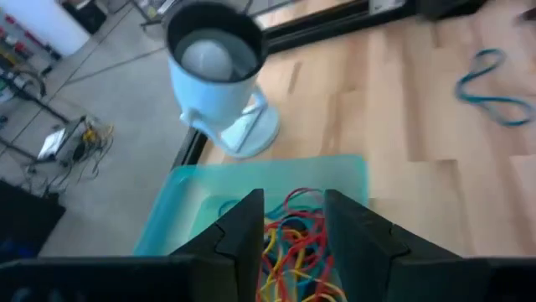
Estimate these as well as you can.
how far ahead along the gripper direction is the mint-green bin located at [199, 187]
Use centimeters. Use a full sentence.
Ignoring sideways offset, the mint-green bin located at [199, 187] is ahead of the fingertips along the tool axis by 25.0 cm.
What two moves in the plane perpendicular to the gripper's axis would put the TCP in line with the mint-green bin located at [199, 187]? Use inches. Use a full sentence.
To center the mint-green bin located at [199, 187] on the tool axis, the gripper moves 4.4 in to the left and 4.8 in down.
